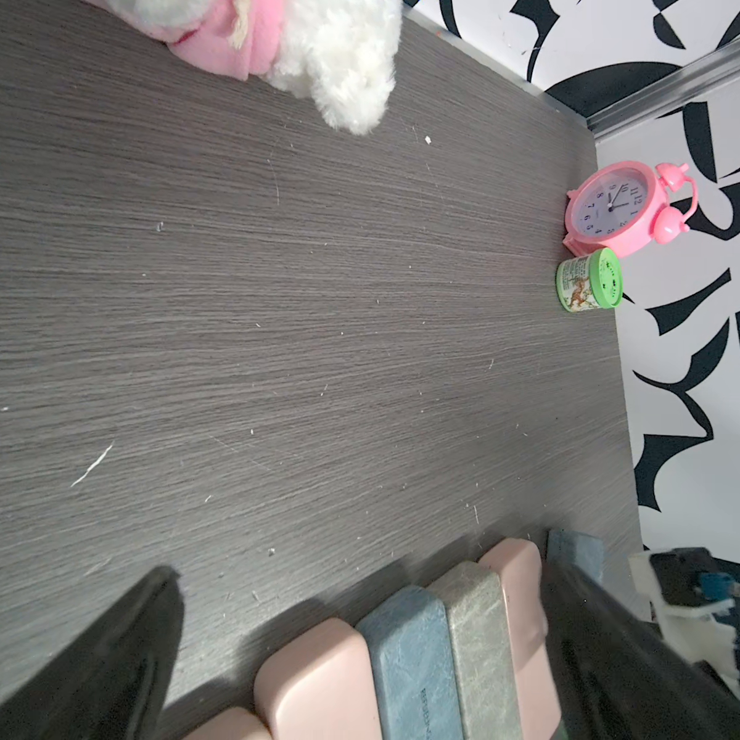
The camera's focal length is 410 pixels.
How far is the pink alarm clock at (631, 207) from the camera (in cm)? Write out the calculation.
Physical span ~ 10.9 cm
Opposite edges: (629, 254), (633, 161)
Span in pixels = sqrt((633 - 629)**2 + (254 - 161)**2) = 93 px
Distance = focal length * physical span / span in pixels = 410 * 10.9 / 93 = 48.1 cm
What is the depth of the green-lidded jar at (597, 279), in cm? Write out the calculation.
Physical span ~ 7.9 cm
Opposite edges: (556, 286), (621, 276)
Span in pixels = sqrt((621 - 556)**2 + (286 - 276)**2) = 66 px
Distance = focal length * physical span / span in pixels = 410 * 7.9 / 66 = 49.1 cm
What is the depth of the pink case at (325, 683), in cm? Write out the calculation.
Physical span ~ 7.3 cm
Opposite edges: (254, 694), (373, 676)
Span in pixels = sqrt((373 - 254)**2 + (694 - 676)**2) = 120 px
Distance = focal length * physical span / span in pixels = 410 * 7.3 / 120 = 24.9 cm
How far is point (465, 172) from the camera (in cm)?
42.4
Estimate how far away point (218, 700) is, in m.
0.23
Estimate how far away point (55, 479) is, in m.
0.20
